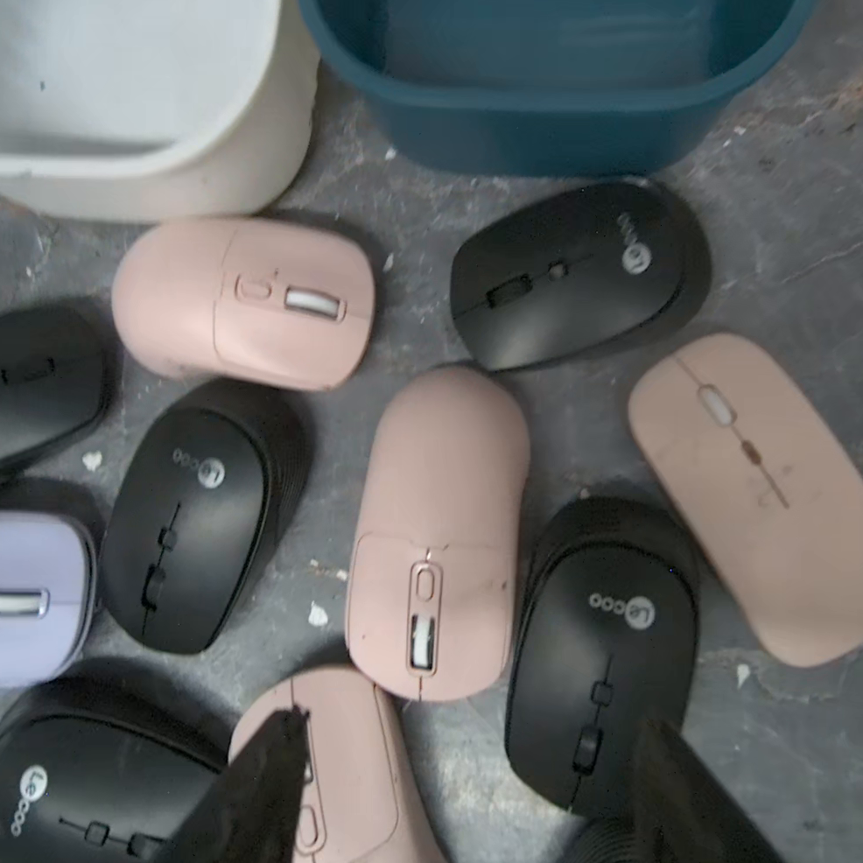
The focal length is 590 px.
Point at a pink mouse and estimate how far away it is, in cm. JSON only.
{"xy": [357, 817], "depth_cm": 18.7}
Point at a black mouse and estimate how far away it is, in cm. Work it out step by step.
Location: (601, 654)
Edges: (514, 643), (695, 670)
Size in pixels = √((695 − 514)² + (670 − 643)²) = 183 px
Physical size ≈ 5.9 cm
Distance = focal length × physical size / size in pixels = 590 × 5.9 / 183 = 19.0 cm
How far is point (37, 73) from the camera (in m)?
0.266
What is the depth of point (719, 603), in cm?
21.7
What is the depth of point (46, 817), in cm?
19.7
